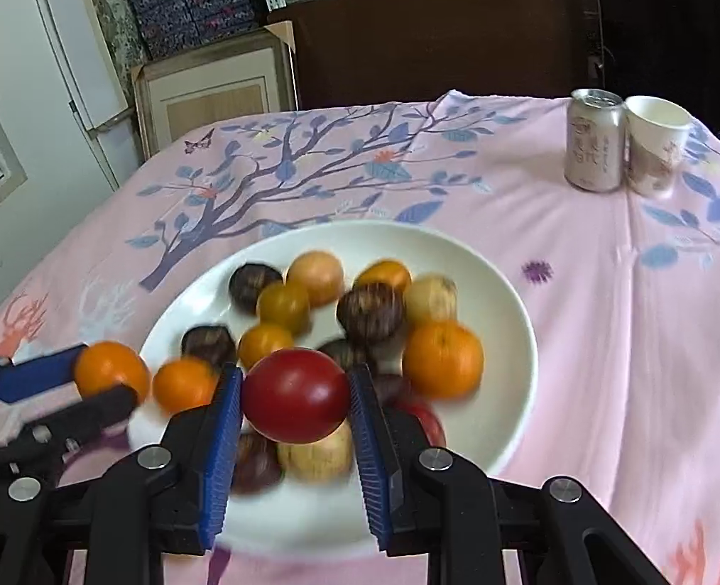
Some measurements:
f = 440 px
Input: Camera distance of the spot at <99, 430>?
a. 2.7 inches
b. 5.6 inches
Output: b
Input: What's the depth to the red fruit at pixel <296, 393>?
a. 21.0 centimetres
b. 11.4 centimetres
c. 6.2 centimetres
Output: b
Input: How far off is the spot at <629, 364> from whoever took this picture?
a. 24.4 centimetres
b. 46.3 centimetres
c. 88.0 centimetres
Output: a
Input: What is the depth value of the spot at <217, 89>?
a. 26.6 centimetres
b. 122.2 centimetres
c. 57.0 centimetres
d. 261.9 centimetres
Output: b
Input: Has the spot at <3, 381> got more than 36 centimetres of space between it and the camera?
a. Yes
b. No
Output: b
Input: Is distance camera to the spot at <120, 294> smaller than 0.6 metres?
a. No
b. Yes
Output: b
